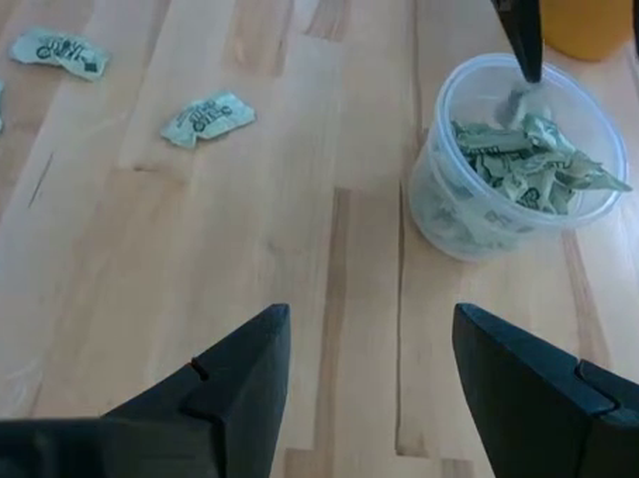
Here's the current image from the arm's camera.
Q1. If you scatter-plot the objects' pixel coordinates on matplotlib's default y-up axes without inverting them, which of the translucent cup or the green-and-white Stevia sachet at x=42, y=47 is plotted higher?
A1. the translucent cup

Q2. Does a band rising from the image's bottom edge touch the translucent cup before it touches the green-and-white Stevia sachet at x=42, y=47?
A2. yes

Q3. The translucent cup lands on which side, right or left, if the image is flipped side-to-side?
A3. left

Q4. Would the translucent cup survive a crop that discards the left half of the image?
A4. yes

